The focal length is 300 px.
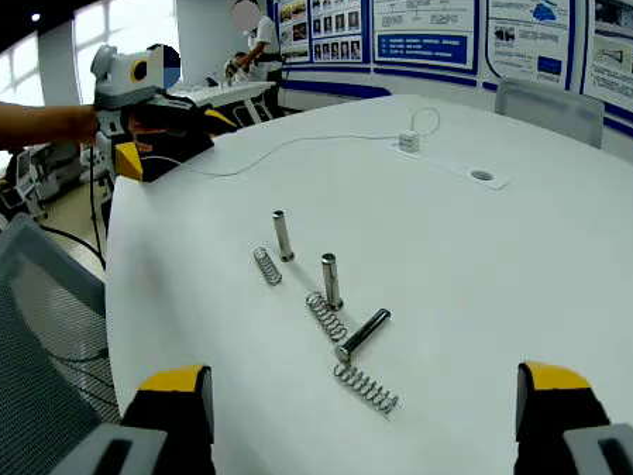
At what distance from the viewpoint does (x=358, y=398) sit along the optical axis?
0.629ft

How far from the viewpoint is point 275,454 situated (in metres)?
0.162

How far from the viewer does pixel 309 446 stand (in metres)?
0.165

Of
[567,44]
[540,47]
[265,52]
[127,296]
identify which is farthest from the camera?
[265,52]

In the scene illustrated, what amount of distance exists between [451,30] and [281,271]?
2.452 metres

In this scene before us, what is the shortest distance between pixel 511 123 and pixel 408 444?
968 mm

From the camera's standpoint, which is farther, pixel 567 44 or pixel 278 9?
pixel 278 9

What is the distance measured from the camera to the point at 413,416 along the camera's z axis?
0.562ft

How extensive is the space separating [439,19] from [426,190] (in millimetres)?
2324

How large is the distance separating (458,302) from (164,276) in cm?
33.0

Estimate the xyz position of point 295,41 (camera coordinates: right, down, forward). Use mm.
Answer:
(-412, -2762, 3574)

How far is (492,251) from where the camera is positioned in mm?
295

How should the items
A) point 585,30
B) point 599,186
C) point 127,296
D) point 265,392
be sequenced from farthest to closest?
point 585,30 > point 599,186 > point 127,296 > point 265,392

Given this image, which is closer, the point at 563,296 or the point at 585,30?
the point at 563,296

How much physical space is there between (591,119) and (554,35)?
1.163 metres

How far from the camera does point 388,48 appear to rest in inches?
94.14

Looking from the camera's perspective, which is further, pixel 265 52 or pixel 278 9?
pixel 278 9

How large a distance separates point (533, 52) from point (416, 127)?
162.9cm

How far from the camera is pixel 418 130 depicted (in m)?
0.689

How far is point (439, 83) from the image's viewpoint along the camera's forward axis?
6.989 ft

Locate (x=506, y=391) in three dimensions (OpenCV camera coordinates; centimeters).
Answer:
(13.6, 11.9, 16.7)

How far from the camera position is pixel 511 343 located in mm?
200

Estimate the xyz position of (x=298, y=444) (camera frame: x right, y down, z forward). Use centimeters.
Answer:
(-1.9, 14.1, 16.7)
